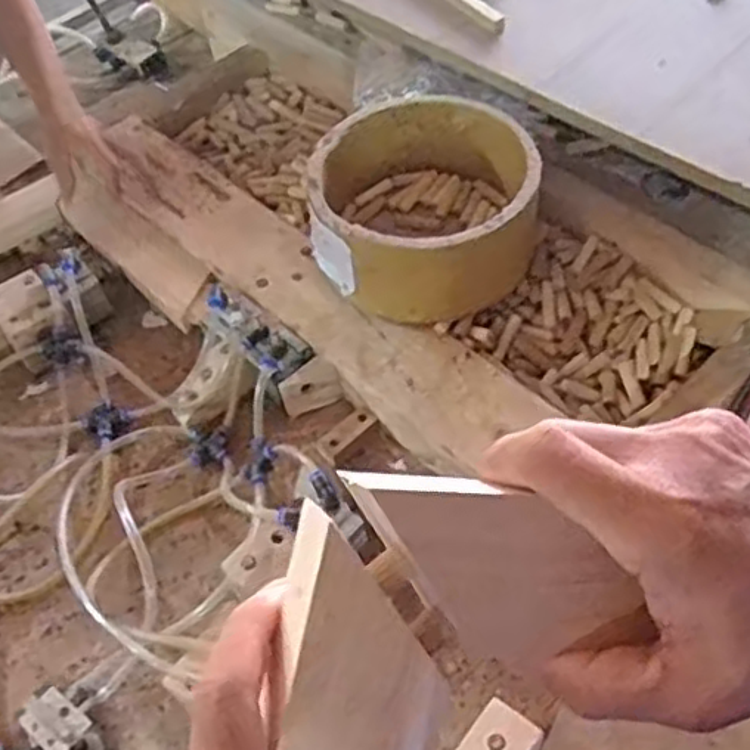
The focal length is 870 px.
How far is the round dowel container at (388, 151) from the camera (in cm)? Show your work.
Edges: (308, 206), (538, 206)
Actual size: about 23.1 cm
Apparent size = 538 - 308 = 230 px
Depth = focal length * actual size / apparent size = 870 * 23.1 / 230 = 87.4 cm
